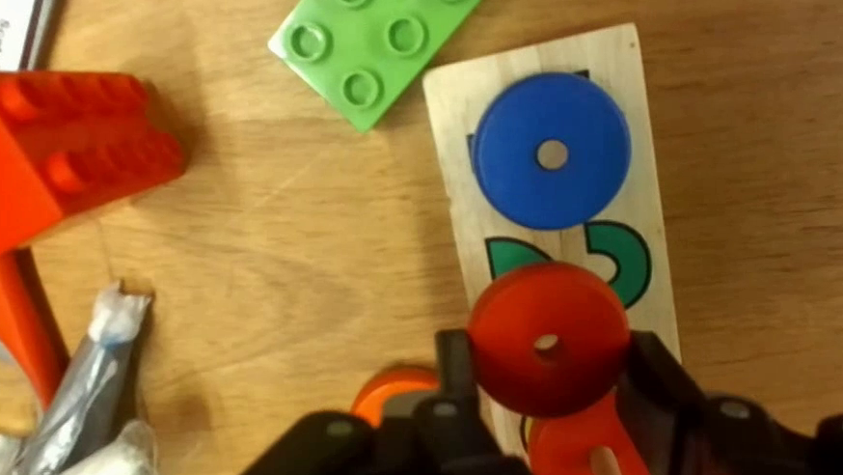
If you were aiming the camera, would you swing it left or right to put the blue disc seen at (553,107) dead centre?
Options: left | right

right

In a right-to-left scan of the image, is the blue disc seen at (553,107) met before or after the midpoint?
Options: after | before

before

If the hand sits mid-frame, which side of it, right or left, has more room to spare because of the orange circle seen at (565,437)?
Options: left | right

left

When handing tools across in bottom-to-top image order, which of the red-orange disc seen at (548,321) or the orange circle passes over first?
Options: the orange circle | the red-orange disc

the orange circle

